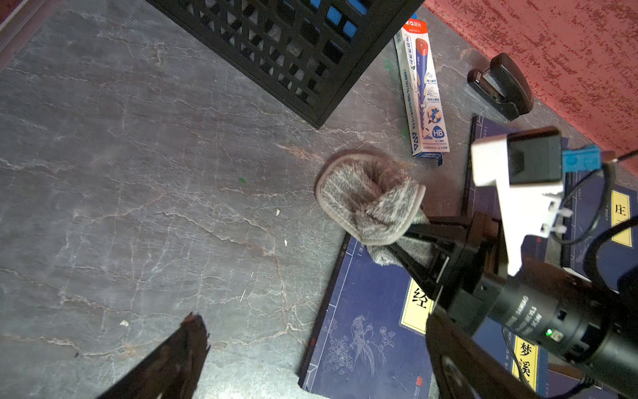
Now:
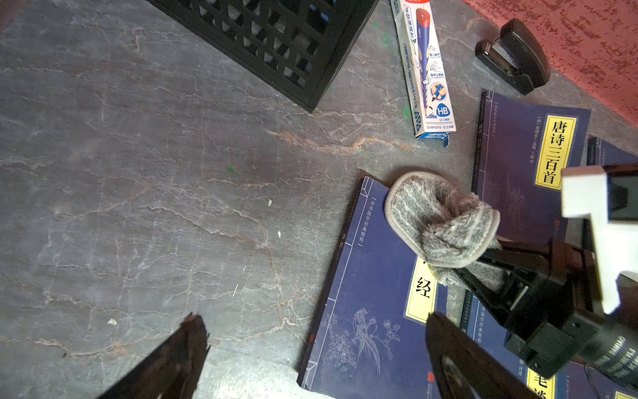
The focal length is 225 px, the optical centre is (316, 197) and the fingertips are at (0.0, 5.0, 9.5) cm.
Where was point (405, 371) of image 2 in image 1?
[396, 375]
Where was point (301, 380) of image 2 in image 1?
[303, 382]
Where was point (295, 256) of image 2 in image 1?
[300, 264]
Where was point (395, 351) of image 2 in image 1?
[389, 356]
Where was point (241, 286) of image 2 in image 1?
[248, 292]
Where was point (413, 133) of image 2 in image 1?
[410, 152]
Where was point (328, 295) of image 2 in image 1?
[329, 301]
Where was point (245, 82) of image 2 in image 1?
[258, 99]
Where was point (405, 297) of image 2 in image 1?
[401, 306]
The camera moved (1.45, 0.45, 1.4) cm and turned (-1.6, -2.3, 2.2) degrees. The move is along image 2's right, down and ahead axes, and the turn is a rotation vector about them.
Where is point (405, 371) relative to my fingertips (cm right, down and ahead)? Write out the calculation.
Same point in image 1: (396, 375)
Lens distortion: small
Corrected for the turn = (396, 375) rotated by (1.6, 2.3, -2.2) degrees = (411, 364)
Shift in y = 364 - 371 = -7 px, too small to triangulate
Depth by eye ≈ 21.8 cm
Right of the camera ≈ 8.7 cm
Down from the camera ≈ 15.8 cm
Offset = (right, down, depth) - fingertips = (8.7, 15.8, 21.8) - (0.0, 5.0, 9.5) = (8.7, 10.8, 12.3) cm
Between the fingers? no
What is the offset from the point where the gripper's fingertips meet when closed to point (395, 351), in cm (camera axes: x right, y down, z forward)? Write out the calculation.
Same point in image 1: (389, 356)
Lens distortion: small, but non-square pixels can throw off triangulation
Depth by eye ≈ 21.7 cm
Right of the camera ≈ 7.7 cm
Down from the camera ≈ 13.9 cm
Offset = (right, down, depth) - fingertips = (7.7, 13.9, 21.7) - (0.0, 5.0, 9.5) = (7.7, 8.9, 12.2) cm
Between the fingers? no
